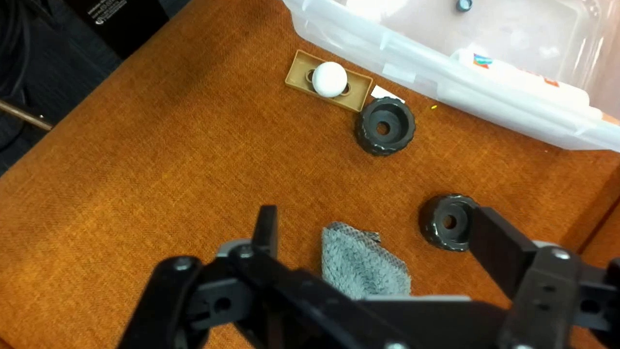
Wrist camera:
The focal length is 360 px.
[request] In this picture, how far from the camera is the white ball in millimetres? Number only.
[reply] 355
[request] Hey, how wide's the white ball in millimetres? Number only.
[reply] 35
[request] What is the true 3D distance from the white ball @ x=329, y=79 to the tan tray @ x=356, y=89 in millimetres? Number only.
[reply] 42
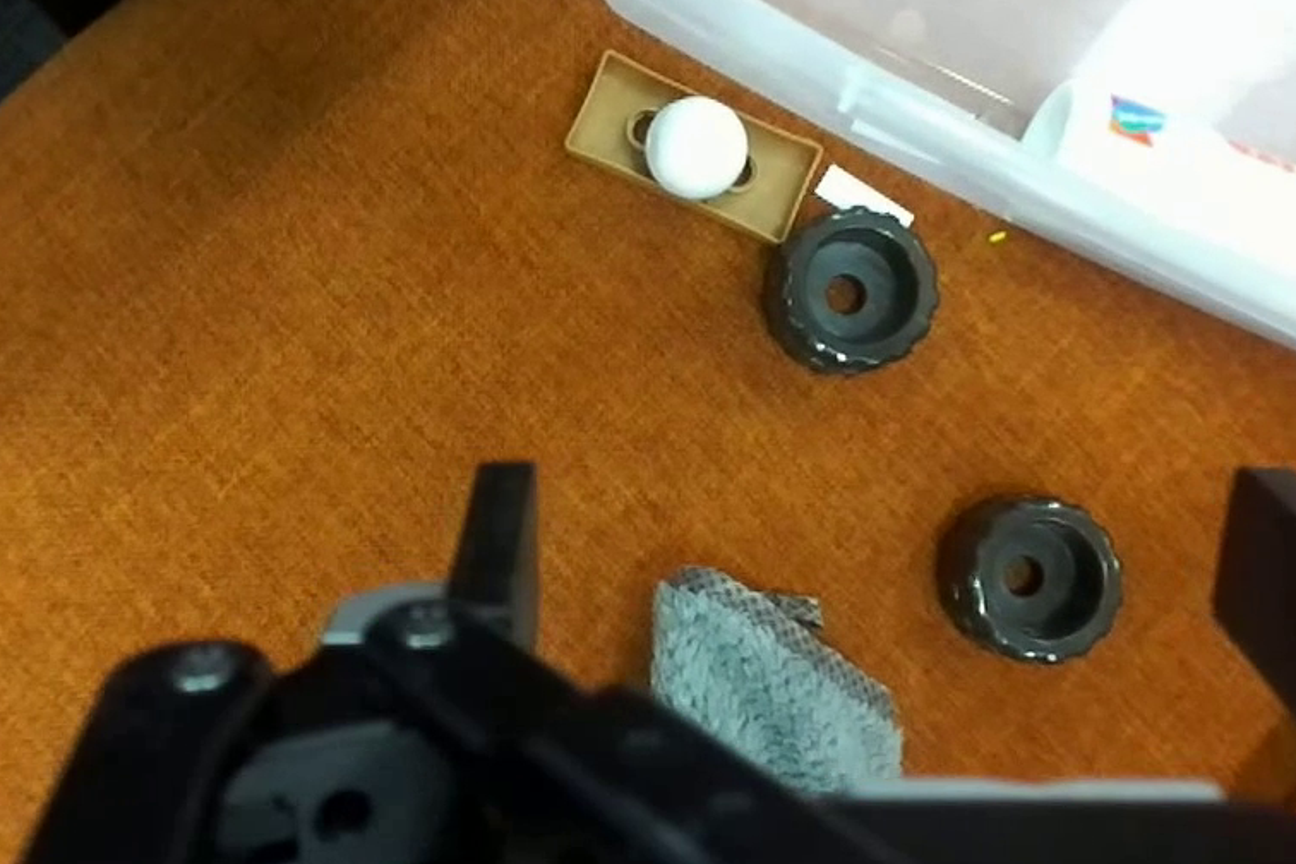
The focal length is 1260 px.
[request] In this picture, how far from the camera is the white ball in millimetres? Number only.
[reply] 433
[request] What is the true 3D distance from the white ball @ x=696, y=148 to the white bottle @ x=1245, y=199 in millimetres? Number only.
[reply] 186
